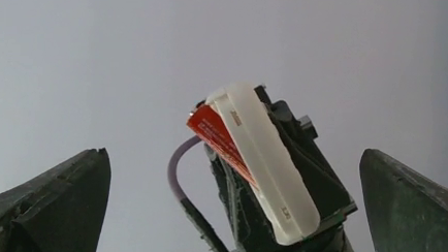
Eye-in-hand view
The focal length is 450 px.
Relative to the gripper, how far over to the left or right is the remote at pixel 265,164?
1.0 cm to the right, approximately.

